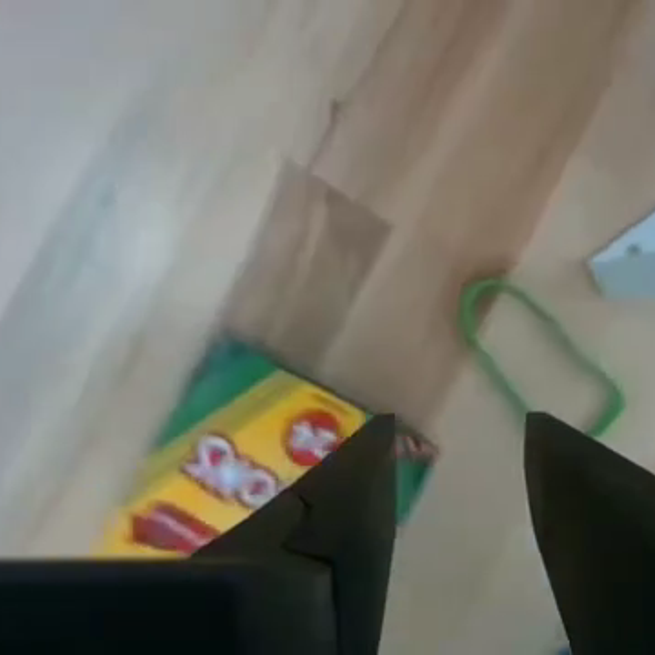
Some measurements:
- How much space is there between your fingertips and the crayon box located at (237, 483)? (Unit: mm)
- Looks like 93 mm.
